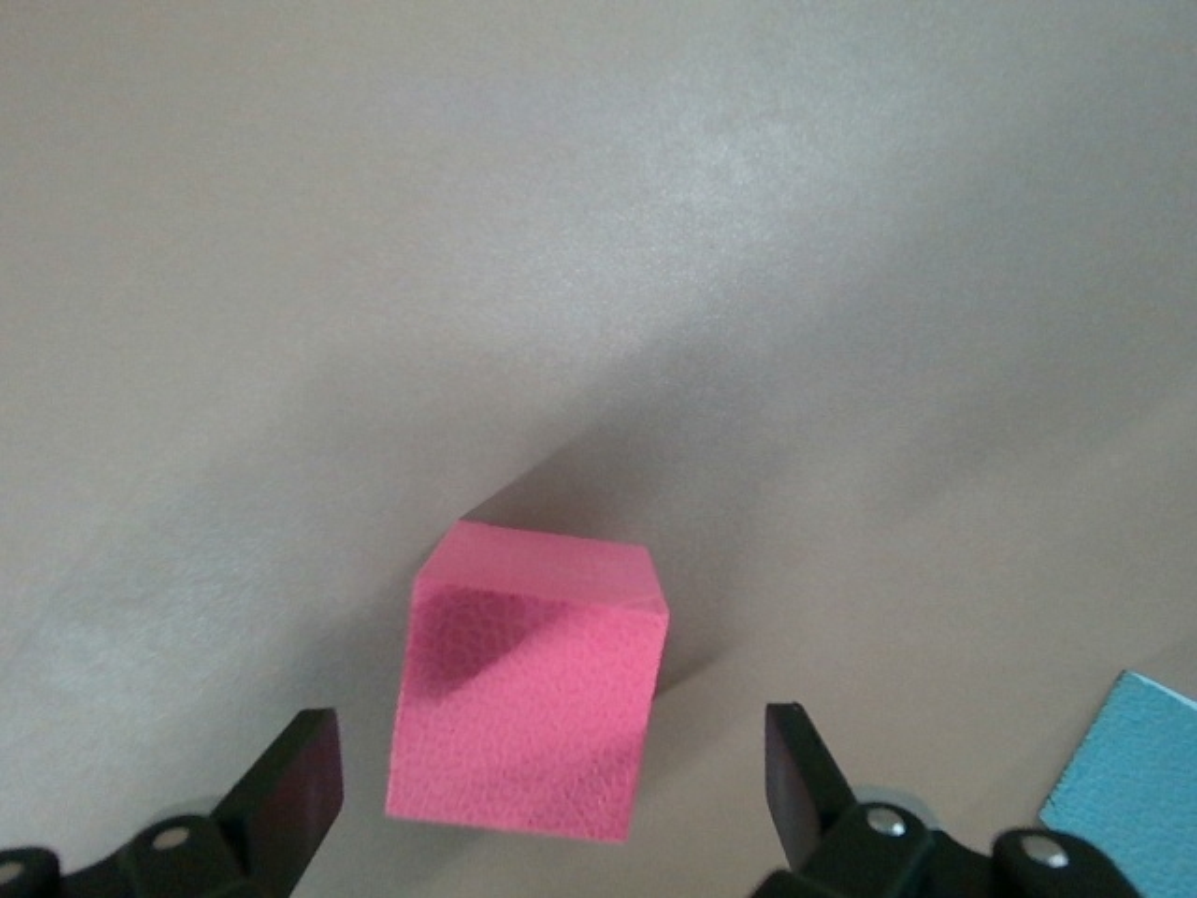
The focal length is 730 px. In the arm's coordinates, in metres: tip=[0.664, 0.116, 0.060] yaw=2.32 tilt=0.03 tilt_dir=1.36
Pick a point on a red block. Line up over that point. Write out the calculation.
Red block: at (528, 702)
Going straight down, the gripper lands at: (556, 700)
Offset right in the picture ≈ -0.006 m
Offset up in the picture ≈ 0.000 m
Picture right, in the arm's axes = (cos(yaw), sin(yaw)) = (cos(2.32), sin(2.32)) = (-0.681, 0.732)
Picture up, in the arm's axes = (-sin(yaw), cos(yaw)) = (-0.732, -0.681)
Move = offset right × picture right + offset up × picture up = -0.006 × (-0.681, 0.732) + 0.000 × (-0.732, -0.681) = (0.004, -0.004) m
New position = tip + move = (0.664, 0.116) + (0.004, -0.004) = (0.668, 0.112) m
Distance to move = √(0.004² + (-0.004)²) = 0.006 m
Lined up to begin with (within 0.02 m)? 0.006 < 0.02, so yes
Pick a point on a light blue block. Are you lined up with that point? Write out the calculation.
Light blue block: at (1126, 775)
Going straight down, the gripper lands at: (556, 700)
Offset right in the picture ≈ 0.174 m
Offset up in the picture ≈ -0.050 m
Picture right, in the arm's axes = (cos(yaw), sin(yaw)) = (cos(2.32), sin(2.32)) = (-0.681, 0.732)
Picture up, in the arm's axes = (-sin(yaw), cos(yaw)) = (-0.732, -0.681)
Move = offset right × picture right + offset up × picture up = 0.174 × (-0.681, 0.732) + (-0.050) × (-0.732, -0.681) = (-0.082, 0.161) m
New position = tip + move = (0.664, 0.116) + (-0.082, 0.161) = (0.582, 0.277) m
Distance to move = √((-0.082)² + 0.161²) = 0.181 m
Lined up (within 0.02 m)? 0.181 ≥ 0.02, so no
